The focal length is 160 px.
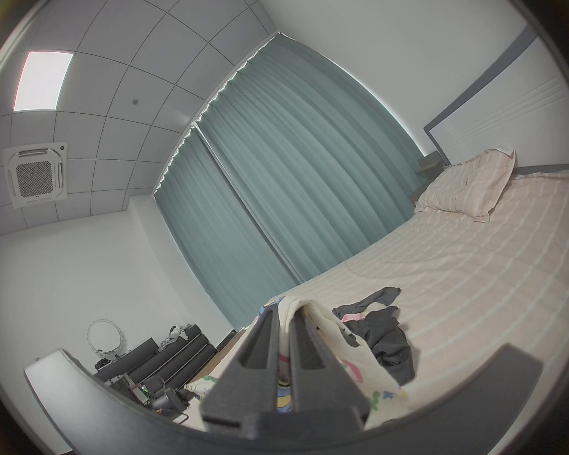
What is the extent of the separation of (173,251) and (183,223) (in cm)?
51.9

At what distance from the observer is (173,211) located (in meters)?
2.316

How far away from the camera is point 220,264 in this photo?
6.981 feet

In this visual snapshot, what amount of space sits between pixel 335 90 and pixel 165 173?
2787 mm

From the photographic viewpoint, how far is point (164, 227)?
2377mm

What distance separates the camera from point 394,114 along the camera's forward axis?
1078 millimetres

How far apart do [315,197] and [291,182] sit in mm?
284

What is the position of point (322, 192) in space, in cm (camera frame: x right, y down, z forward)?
(36.5, -33.4, 149.6)

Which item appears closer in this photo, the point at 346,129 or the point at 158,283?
the point at 346,129

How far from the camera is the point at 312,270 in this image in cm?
167.4

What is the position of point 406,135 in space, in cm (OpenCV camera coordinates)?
(112.7, -83.4, 113.7)

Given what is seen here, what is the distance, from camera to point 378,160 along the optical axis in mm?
1277

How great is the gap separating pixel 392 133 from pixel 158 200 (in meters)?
3.581

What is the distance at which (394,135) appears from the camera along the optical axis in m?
1.181

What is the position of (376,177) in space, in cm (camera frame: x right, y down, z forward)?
(83.6, -44.3, 131.1)

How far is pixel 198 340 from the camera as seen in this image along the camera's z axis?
182.4cm

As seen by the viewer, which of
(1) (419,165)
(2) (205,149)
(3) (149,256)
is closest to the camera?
(1) (419,165)

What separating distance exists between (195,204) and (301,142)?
1.639 m

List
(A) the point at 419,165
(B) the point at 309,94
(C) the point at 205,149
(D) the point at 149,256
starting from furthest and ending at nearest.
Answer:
(D) the point at 149,256 > (C) the point at 205,149 > (B) the point at 309,94 > (A) the point at 419,165

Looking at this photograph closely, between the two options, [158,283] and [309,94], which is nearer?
[309,94]

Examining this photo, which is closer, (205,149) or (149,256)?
(205,149)

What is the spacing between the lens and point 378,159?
4.181ft

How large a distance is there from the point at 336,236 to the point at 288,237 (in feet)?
1.626
